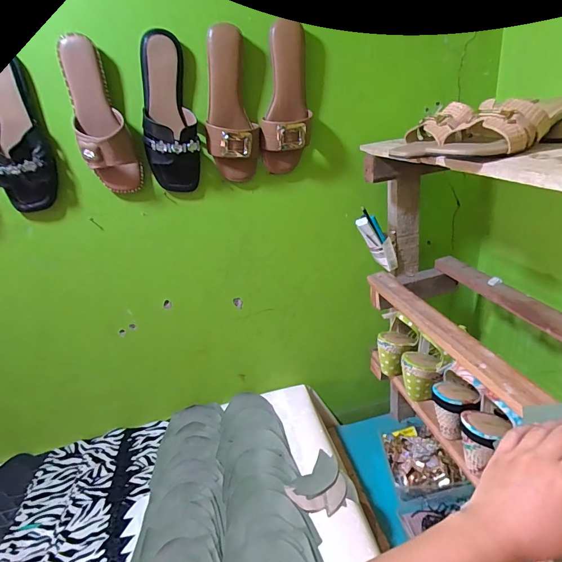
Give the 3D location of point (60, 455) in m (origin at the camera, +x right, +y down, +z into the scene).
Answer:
(-0.513, 0.407, 0.868)

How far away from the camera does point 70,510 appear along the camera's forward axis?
722mm

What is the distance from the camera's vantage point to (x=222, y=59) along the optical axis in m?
0.650

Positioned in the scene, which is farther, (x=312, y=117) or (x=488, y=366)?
(x=312, y=117)

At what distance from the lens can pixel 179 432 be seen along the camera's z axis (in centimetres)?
86.9

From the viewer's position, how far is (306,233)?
82.6cm

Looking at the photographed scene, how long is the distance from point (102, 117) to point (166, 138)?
0.110 metres

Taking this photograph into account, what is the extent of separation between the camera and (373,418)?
3.419 feet

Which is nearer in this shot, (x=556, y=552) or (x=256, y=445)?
(x=556, y=552)

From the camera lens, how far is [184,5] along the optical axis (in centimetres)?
60.6

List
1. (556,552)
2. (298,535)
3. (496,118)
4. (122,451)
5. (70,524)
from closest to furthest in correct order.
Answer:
(556,552) < (496,118) < (298,535) < (70,524) < (122,451)

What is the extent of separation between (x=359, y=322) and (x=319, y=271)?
0.188 m

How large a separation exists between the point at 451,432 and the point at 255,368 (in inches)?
18.40

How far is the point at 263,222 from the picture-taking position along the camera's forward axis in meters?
0.800

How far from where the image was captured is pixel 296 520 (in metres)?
0.653

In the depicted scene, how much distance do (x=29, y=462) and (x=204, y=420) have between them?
40.2 cm

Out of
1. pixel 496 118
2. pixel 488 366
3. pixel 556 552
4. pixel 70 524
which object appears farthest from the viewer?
pixel 70 524

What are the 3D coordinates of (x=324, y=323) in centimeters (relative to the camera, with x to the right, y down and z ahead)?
(10.8, 10.6, 92.6)

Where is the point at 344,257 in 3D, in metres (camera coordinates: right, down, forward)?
(0.147, -0.055, 0.863)

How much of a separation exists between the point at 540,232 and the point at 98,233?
899 mm

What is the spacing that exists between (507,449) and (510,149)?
324 millimetres

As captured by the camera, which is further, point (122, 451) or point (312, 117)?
point (122, 451)

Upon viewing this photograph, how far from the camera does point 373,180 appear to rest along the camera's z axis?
71.1 centimetres
